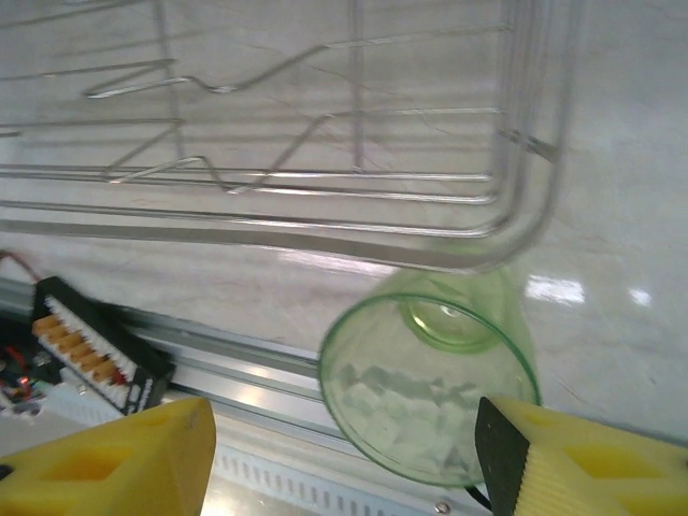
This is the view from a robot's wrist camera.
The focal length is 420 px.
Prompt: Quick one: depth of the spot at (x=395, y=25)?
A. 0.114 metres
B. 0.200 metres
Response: B

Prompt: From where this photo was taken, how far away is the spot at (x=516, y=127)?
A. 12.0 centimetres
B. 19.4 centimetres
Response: B

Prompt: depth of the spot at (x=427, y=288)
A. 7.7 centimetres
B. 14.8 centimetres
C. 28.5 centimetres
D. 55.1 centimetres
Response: B

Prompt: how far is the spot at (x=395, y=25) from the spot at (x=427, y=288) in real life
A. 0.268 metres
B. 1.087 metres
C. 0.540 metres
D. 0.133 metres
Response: D

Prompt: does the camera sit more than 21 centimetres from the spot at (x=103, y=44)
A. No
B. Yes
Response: B

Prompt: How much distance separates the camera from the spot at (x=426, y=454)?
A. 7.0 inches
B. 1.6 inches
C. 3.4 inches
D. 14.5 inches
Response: A

